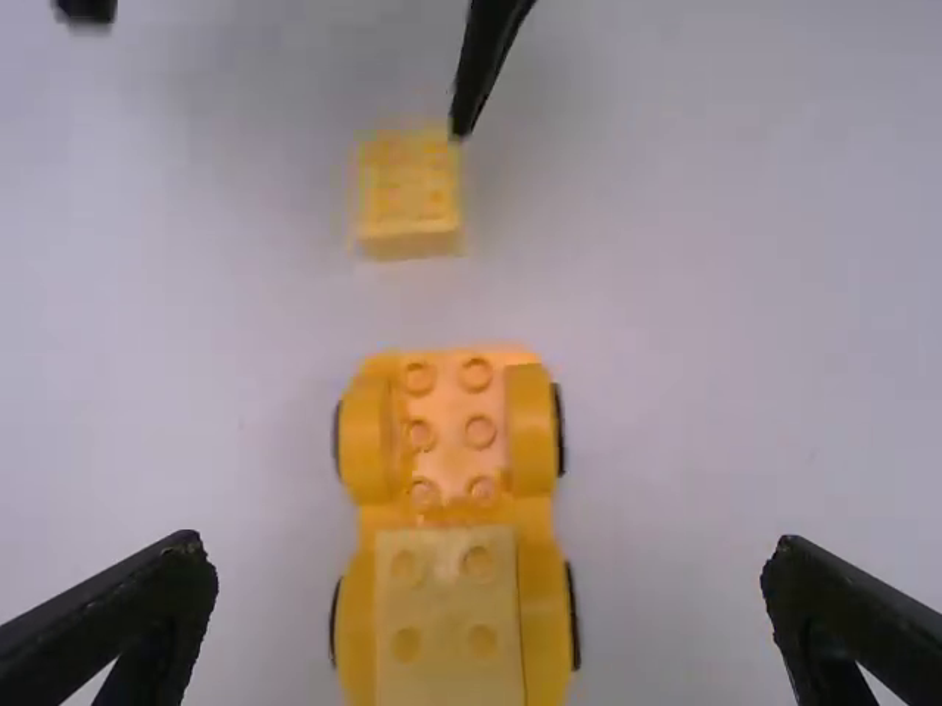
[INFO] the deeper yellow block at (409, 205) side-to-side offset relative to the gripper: Left by 2.3 cm
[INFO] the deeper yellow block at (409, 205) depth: 17.5 cm
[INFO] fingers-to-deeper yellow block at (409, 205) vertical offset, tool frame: Up by 3.8 cm
